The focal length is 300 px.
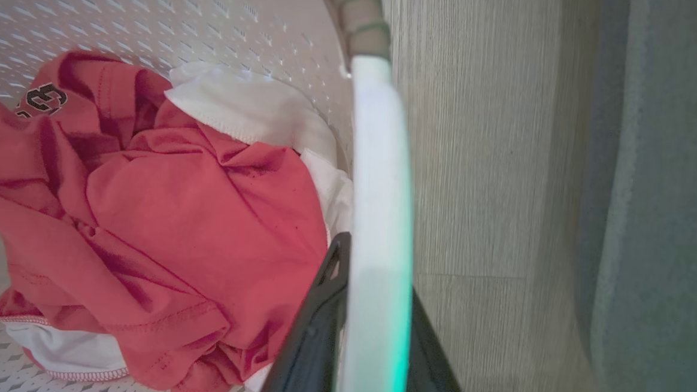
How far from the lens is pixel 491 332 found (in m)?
0.277

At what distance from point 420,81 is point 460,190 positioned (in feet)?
0.358

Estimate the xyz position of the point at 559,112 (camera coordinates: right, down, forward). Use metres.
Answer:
(0.188, -0.074, 0.251)

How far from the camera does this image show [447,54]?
26.2cm

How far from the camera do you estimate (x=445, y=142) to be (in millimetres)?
270

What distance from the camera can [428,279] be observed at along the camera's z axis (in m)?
0.285

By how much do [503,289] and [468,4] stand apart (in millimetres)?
265

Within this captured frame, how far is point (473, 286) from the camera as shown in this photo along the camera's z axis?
0.279m

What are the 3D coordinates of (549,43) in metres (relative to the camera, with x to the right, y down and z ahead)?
(0.175, -0.133, 0.244)

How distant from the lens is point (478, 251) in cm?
27.5

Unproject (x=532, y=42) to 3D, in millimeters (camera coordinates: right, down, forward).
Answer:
(162, -136, 248)

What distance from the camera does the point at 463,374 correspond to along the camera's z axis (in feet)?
0.925

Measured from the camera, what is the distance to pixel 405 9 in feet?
0.868

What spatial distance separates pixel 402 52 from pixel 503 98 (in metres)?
0.101

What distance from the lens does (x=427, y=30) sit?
0.864 feet

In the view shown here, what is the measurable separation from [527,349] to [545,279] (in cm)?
6.8

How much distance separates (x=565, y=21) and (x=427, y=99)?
0.447 ft

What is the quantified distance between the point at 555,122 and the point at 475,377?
9.83 inches
